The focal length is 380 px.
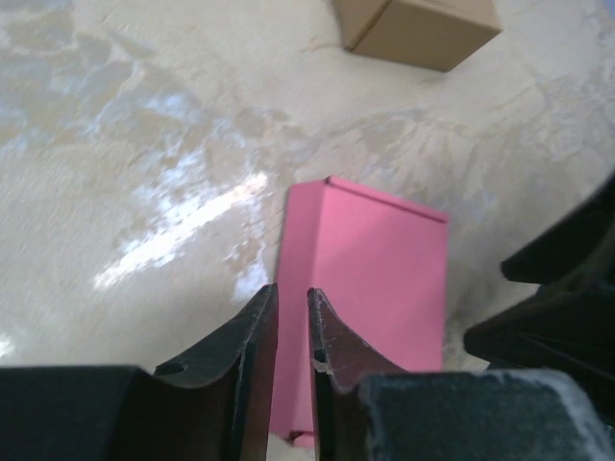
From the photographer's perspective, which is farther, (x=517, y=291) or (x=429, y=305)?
(x=517, y=291)

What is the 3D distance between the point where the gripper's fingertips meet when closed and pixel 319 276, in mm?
34

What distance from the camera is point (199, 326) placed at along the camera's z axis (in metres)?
0.176

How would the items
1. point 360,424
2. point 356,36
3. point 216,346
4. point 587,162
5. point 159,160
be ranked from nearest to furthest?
1. point 360,424
2. point 216,346
3. point 159,160
4. point 356,36
5. point 587,162

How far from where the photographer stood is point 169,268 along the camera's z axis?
17.6 cm

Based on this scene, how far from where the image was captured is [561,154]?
33.7cm

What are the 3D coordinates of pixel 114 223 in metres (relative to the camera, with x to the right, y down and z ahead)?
(-0.091, -0.005, 0.171)

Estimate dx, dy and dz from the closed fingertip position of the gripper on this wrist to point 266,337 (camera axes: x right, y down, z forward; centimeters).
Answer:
(-0.5, 0.4, -4.5)

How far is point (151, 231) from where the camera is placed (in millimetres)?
177

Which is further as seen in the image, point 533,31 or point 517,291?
point 533,31

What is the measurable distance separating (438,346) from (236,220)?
0.415 feet

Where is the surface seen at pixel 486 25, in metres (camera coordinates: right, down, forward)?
(0.114, -0.137, 0.244)

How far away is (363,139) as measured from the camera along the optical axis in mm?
244

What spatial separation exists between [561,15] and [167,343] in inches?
19.48

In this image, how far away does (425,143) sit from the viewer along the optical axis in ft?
0.873

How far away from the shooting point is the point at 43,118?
16.9cm

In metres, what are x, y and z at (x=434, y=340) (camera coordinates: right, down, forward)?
(0.065, 0.057, 0.200)

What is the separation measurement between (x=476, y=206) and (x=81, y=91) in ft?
0.834

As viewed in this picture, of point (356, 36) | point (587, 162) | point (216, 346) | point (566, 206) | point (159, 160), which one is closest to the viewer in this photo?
point (216, 346)

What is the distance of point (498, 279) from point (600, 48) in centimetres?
34.5

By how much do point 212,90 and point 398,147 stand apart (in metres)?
0.125

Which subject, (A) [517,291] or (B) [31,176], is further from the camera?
(A) [517,291]

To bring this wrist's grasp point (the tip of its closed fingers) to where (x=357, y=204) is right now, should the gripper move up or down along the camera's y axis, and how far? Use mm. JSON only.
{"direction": "up", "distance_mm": 40}

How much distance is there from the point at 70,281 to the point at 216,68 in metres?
0.135

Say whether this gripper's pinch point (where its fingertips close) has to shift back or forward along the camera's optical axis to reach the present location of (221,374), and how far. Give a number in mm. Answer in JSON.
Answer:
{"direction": "back", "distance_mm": 81}

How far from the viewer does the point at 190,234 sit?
0.604ft

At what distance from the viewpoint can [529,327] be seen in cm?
16.9
